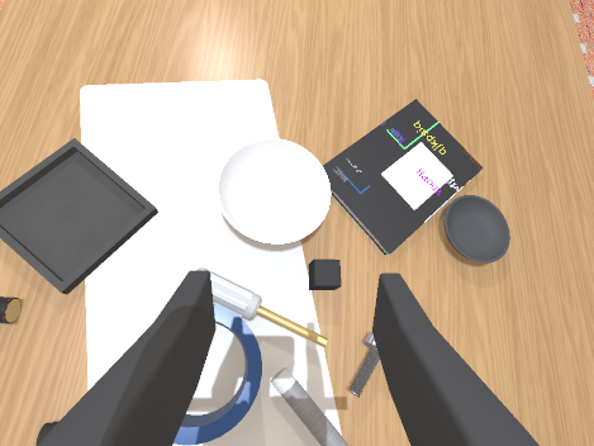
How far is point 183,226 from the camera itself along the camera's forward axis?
34.4 cm

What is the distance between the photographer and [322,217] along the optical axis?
0.340 m

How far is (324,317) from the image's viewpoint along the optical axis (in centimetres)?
33.9

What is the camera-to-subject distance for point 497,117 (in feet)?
1.539

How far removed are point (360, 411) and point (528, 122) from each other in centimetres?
43.5

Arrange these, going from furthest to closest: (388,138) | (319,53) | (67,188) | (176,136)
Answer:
(319,53) → (388,138) → (176,136) → (67,188)

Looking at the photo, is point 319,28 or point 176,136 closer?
point 176,136

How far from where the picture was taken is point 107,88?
0.380 meters

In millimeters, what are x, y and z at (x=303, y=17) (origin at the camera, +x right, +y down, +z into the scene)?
(8, -272, 466)

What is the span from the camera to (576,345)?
378 millimetres

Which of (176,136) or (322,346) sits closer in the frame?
(322,346)

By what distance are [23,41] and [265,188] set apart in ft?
1.003

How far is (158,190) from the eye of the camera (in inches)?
13.85

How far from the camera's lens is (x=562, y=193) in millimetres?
446

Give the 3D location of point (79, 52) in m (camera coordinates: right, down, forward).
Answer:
(-0.240, -0.187, 0.388)

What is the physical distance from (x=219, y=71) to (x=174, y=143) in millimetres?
110

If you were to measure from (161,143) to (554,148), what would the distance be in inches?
19.70
